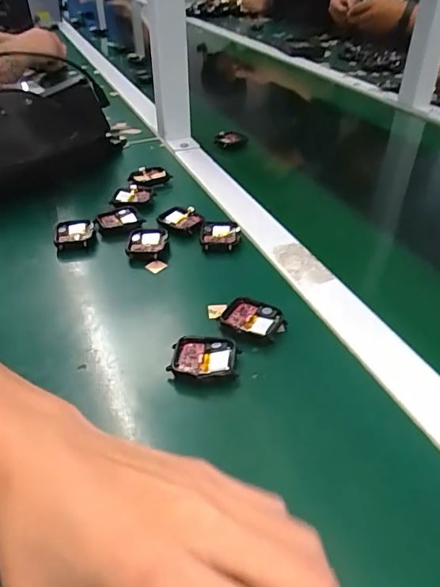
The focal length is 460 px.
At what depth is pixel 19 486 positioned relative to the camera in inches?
7.67

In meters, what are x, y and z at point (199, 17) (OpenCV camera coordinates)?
(-0.073, -0.956, 1.611)

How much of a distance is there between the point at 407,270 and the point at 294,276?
72.3 cm

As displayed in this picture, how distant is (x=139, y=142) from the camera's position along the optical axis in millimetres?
669

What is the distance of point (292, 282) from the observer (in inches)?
15.84

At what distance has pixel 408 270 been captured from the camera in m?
1.040

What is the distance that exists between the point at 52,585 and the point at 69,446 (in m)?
0.055

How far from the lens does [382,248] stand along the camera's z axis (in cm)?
99.6

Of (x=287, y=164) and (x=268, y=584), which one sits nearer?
(x=268, y=584)

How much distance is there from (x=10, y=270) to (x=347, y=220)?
0.806m

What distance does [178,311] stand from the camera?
452mm

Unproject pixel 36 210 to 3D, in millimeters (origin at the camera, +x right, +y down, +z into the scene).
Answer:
(-218, -99, 552)

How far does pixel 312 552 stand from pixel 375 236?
88.6 centimetres

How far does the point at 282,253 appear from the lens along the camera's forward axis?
43.7cm

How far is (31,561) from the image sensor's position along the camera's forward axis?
0.176 m

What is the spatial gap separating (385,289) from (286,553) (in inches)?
38.18

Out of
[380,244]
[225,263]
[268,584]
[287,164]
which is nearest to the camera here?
[268,584]

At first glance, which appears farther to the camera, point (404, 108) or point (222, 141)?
point (404, 108)

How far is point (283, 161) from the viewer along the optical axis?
158.4cm

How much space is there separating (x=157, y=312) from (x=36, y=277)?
11.6 cm

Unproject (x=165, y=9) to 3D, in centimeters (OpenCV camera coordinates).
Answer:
(-6.8, -34.9, 57.1)

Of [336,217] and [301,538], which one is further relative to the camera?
[336,217]

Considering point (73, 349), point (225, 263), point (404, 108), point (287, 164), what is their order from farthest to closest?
point (287, 164) > point (404, 108) > point (225, 263) > point (73, 349)
